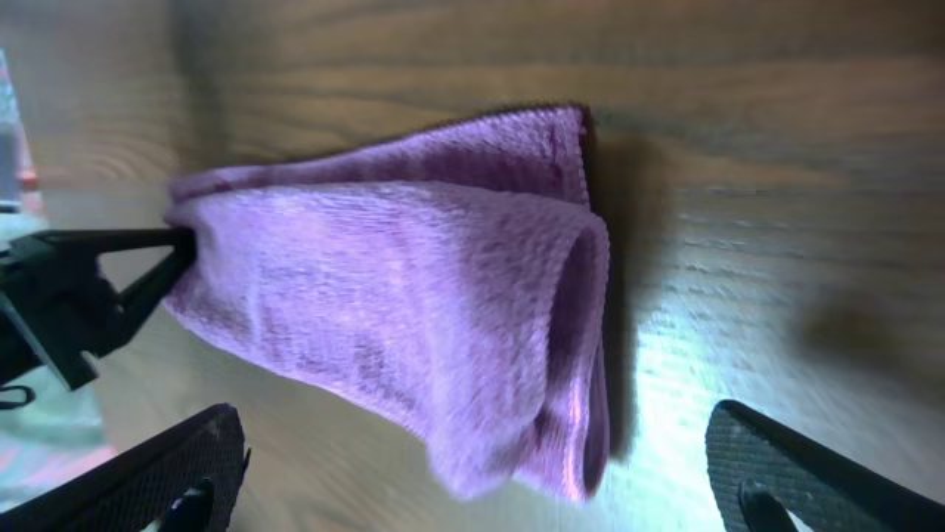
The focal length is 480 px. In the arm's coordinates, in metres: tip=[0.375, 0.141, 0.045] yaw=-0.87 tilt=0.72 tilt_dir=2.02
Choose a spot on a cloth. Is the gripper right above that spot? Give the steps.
Cloth: pixel (394, 278)
Spot straight below the gripper: (570, 366)
Offset right in the image ≈ -0.074 m
Offset up in the image ≈ 0.008 m
Image right, in the arm's axes = (cos(yaw), sin(yaw)) = (cos(-0.87), sin(-0.87)) = (0.645, -0.764)
Image up, in the arm's axes = (-sin(yaw), cos(yaw)) = (0.764, 0.645)
Move = offset right × image right + offset up × image up = -0.074 × (0.645, -0.764) + 0.008 × (0.764, 0.645) = (-0.042, 0.062) m
New position = tip + move = (0.375, 0.141) + (-0.042, 0.062) = (0.333, 0.203) m
Distance to move = √((-0.042)² + 0.062²) = 0.075 m
Lined up (within 0.02 m)? 0.075 ≥ 0.02, so no
